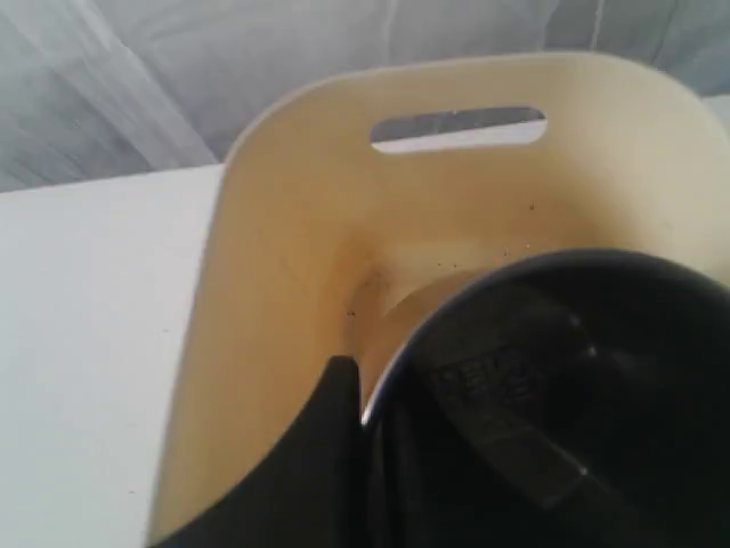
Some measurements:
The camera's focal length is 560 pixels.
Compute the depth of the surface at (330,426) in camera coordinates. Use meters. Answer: ~0.087 meters
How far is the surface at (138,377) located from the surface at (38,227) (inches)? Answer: ~5.8 inches
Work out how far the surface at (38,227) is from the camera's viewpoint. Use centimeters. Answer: ~39.8 centimeters
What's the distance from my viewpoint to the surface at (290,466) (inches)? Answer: ~3.0 inches
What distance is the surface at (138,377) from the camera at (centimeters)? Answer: ~33.3 centimeters
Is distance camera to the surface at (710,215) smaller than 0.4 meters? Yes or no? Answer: Yes
